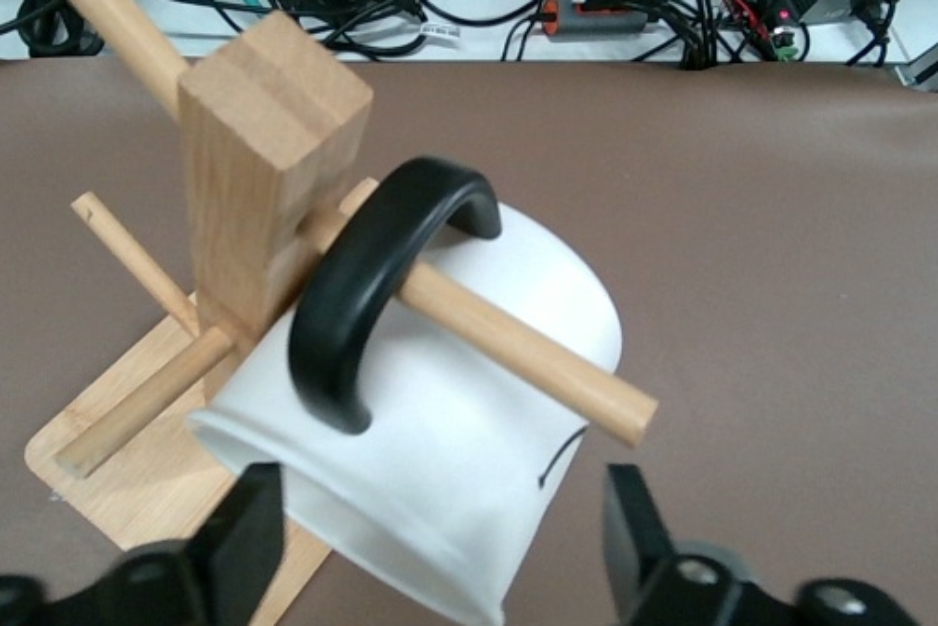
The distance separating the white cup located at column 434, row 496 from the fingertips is 0.8 centimeters.
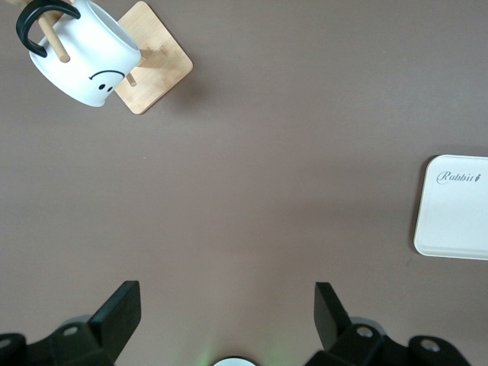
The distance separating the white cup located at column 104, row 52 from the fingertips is 31.1 centimeters.
